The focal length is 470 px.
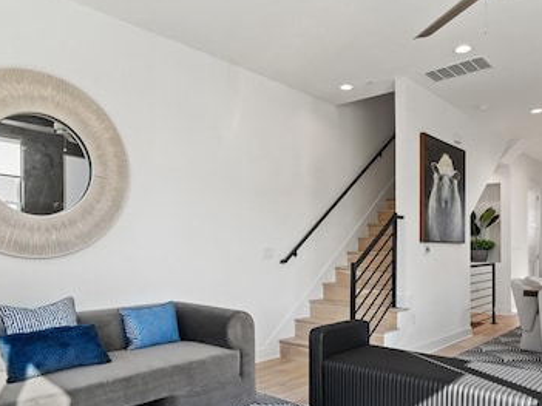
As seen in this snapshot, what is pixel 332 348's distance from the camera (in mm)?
3082

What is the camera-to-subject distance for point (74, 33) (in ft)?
12.4

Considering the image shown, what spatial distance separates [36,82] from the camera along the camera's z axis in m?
3.51

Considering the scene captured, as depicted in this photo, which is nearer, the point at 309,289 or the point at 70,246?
the point at 70,246

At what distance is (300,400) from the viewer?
352 centimetres

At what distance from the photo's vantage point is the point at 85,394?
8.52ft

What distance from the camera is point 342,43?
4.27 metres

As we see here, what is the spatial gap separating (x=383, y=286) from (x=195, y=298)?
7.81 ft

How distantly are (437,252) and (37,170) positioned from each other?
14.0ft

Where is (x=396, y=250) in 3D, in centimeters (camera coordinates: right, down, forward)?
(137, 53, 498)

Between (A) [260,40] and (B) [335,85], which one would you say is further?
(B) [335,85]

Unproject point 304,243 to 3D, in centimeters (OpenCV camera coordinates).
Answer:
(42, 49, 553)

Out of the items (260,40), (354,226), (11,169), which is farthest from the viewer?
(354,226)

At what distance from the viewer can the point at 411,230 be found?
198 inches

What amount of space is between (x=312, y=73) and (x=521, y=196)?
5.77 m

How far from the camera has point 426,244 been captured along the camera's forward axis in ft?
17.2

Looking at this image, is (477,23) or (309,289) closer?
(477,23)

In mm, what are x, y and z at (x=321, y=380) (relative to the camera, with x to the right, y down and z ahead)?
(343, 1182, 2988)

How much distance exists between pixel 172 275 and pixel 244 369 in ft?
3.97

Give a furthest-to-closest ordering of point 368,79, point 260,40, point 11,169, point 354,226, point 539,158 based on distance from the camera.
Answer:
point 539,158 > point 354,226 > point 368,79 > point 260,40 > point 11,169

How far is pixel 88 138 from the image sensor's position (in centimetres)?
375

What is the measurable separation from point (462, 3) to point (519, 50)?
6.70 feet

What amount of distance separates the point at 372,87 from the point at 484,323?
4200 millimetres
